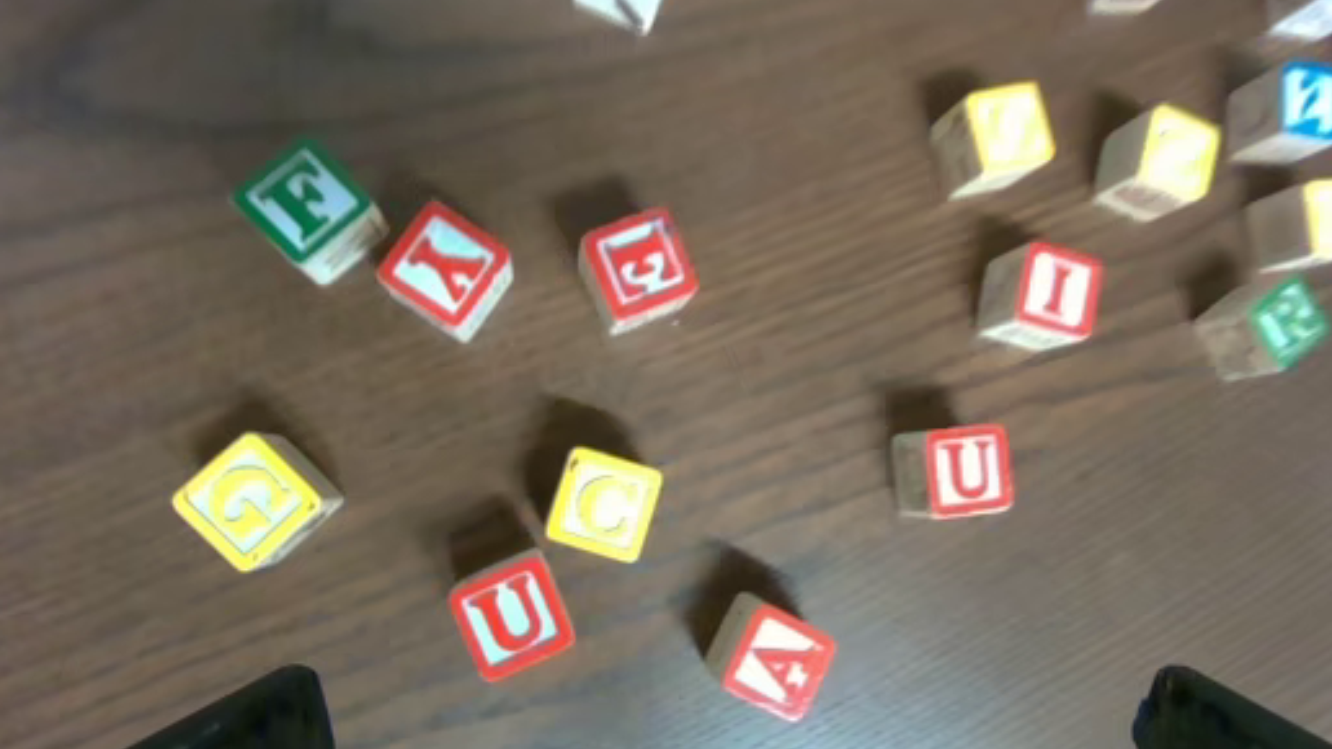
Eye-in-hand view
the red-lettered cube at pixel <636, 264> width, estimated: 0.033 metres
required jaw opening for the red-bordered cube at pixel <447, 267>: 0.034 metres
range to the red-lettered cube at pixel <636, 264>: 0.272 metres
